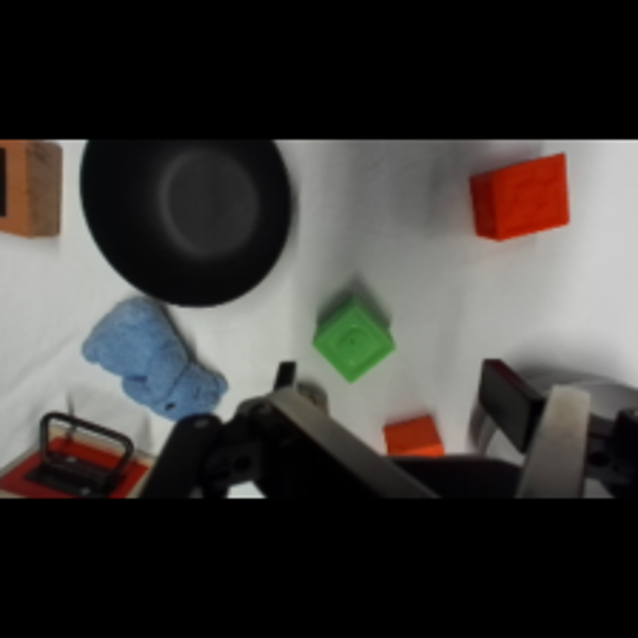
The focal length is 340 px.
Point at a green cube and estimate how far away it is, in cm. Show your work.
Position in the image: (351, 340)
Endpoints: (331, 318), (375, 362)
Apparent size = sqrt((375 - 331)**2 + (362 - 318)**2) = 62 px
Real size ~ 5.9 cm
Depth = focal length * real size / apparent size = 340 * 5.9 / 62 = 32.4 cm
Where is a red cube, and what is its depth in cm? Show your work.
Position in the image: (528, 197)
Endpoints: (515, 167), (529, 231)
Apparent size = sqrt((529 - 515)**2 + (231 - 167)**2) = 66 px
Real size ~ 5.1 cm
Depth = focal length * real size / apparent size = 340 * 5.1 / 66 = 26.3 cm
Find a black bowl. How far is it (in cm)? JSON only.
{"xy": [186, 223], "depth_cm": 34.0}
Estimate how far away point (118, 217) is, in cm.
30.6
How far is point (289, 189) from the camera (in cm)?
26.9
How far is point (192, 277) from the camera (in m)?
0.332
